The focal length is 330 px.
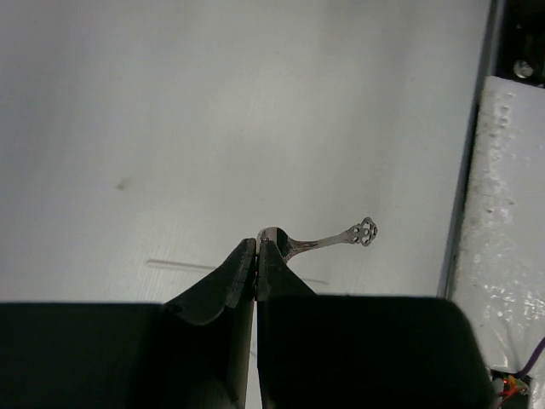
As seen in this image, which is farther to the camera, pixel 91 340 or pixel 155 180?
pixel 155 180

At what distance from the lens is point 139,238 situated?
423 mm

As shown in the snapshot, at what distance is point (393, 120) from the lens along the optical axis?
465mm

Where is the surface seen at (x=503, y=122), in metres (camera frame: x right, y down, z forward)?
(0.340, -0.127, 0.478)

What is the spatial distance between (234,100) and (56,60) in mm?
238

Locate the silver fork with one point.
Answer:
[328, 241]

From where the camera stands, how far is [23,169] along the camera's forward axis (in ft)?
1.368

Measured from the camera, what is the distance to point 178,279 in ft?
1.388

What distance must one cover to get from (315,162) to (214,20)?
0.239 meters

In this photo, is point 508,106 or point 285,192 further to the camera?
point 508,106

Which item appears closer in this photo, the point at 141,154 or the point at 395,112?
the point at 141,154

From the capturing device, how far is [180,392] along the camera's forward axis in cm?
5.3

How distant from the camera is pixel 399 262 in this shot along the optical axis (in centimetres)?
45.0

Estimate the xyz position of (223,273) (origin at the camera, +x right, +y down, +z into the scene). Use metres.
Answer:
(-0.014, 0.020, 0.104)

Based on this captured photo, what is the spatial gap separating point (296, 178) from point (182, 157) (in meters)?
0.153

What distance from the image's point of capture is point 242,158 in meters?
0.442

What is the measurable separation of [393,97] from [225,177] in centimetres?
26.3

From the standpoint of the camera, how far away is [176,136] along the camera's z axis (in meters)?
0.437
